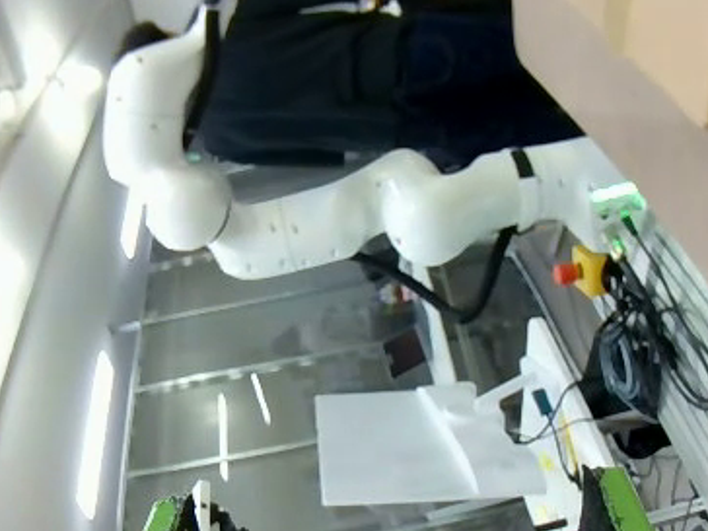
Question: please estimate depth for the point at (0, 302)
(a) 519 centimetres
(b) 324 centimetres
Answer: b

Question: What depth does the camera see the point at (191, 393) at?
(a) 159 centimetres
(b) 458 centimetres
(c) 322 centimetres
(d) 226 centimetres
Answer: b

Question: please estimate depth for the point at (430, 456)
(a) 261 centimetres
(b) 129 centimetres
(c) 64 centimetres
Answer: b

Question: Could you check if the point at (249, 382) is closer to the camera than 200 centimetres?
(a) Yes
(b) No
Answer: b

